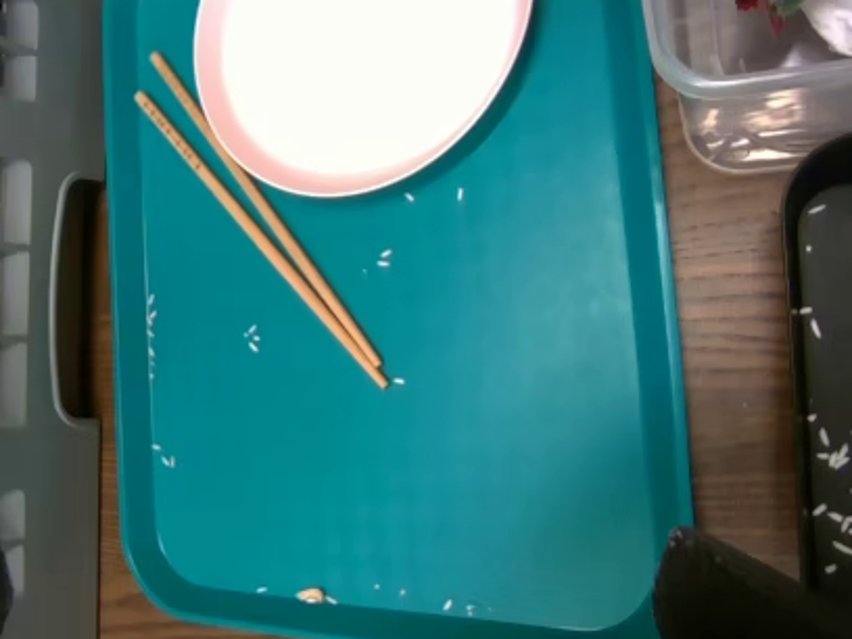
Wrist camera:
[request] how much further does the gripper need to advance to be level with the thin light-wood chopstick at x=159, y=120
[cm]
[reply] 35.0 cm along the approach axis.
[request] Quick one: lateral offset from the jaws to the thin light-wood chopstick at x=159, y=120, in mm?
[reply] Around 105 mm to the left.
